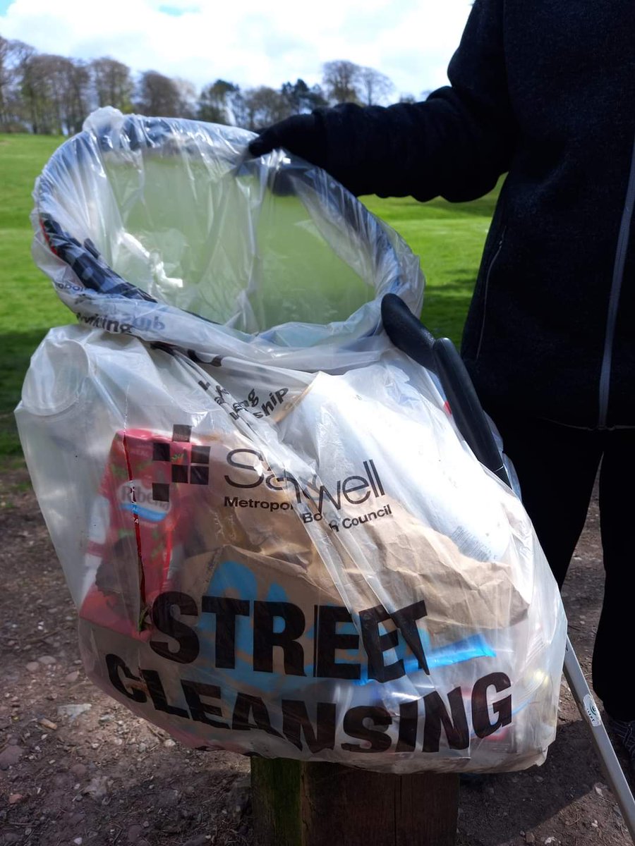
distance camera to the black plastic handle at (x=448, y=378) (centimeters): 116.3
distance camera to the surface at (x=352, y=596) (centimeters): 105.0
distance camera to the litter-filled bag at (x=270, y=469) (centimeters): 106.9
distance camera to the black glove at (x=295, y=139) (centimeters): 139.1
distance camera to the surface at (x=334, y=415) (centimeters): 110.4
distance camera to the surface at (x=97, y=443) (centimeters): 111.2
